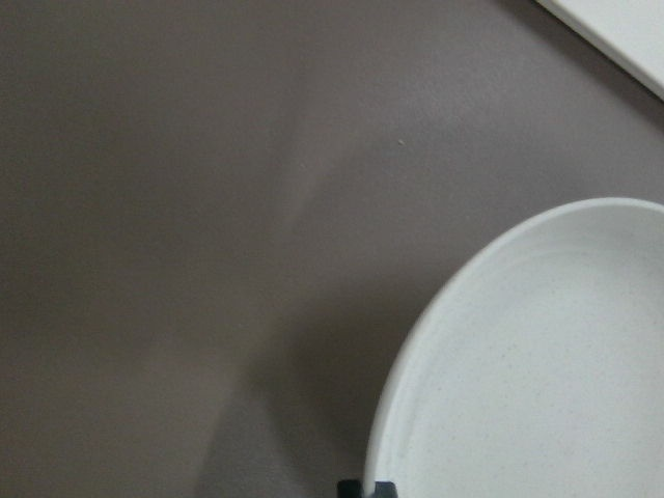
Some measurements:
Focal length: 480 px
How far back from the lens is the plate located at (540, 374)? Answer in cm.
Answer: 19cm
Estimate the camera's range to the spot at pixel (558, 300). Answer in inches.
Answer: 8in
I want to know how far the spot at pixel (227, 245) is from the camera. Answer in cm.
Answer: 19cm
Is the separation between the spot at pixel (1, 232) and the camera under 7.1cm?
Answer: No
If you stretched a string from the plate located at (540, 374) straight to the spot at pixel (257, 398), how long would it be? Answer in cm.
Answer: 11cm
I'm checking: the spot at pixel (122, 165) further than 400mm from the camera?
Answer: No
